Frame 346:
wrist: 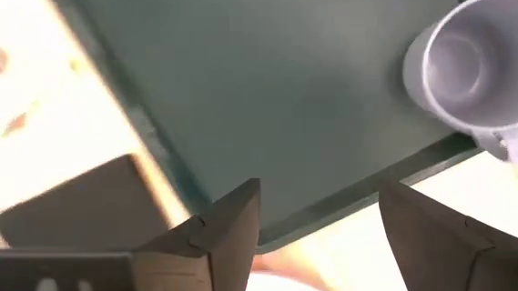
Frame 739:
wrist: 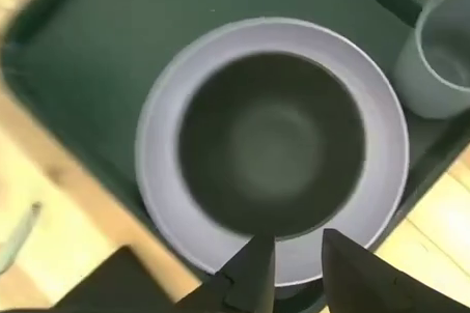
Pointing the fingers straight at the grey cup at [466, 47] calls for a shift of 17.9cm to the right and 6.6cm up.
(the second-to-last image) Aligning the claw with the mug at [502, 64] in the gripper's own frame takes 16.8cm to the right and 2.8cm up.
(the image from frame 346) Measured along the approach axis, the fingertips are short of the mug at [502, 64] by 15.9cm.
